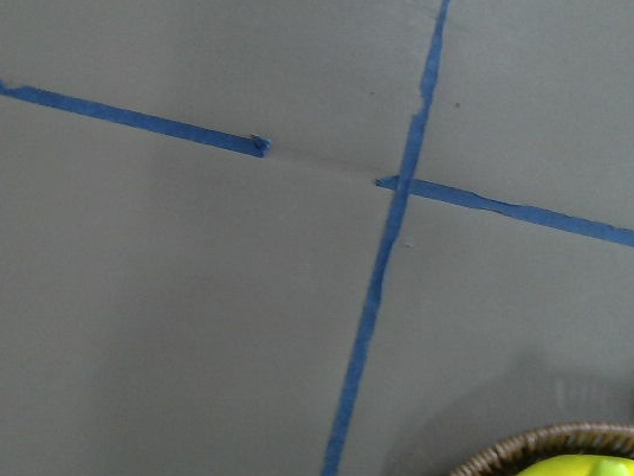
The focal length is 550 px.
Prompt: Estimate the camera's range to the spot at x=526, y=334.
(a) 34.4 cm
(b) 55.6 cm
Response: (a)

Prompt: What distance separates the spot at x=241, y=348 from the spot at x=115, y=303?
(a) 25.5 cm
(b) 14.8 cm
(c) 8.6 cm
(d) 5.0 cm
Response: (c)

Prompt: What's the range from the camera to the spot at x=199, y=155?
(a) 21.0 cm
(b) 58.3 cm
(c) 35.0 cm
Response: (c)

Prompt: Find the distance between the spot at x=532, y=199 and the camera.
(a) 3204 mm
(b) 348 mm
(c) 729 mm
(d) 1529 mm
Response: (b)

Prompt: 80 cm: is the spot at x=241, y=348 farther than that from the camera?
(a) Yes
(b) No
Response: (b)

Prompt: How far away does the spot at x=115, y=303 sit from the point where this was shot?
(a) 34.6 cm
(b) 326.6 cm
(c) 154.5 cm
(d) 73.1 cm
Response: (a)

